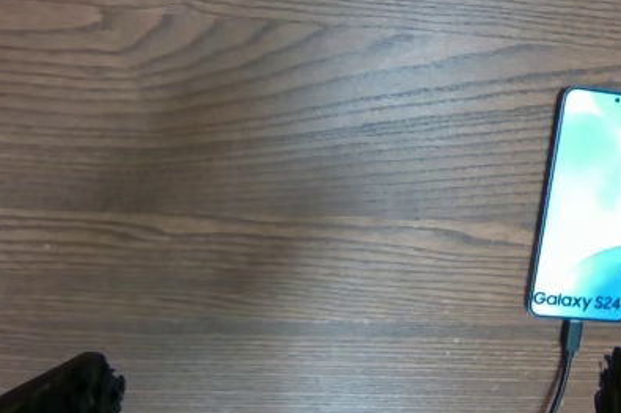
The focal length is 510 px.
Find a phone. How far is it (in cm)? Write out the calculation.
Position in the image: (609, 123)
Edge pixels: (576, 318), (616, 94)
Span in pixels = √((616 − 576)² + (318 − 94)²) = 228 px
Real span ≈ 15.4 cm
Depth = focal length × real span / span in pixels = 510 × 15.4 / 228 = 34.4 cm
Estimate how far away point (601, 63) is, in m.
0.339
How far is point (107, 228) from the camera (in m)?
0.318
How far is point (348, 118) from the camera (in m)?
0.325
